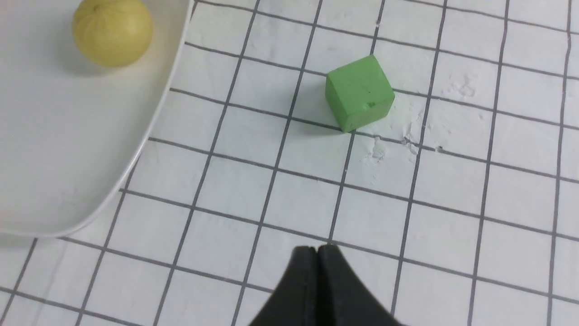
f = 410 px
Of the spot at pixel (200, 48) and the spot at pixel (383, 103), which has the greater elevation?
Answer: the spot at pixel (383, 103)
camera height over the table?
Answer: roughly 28.4 cm
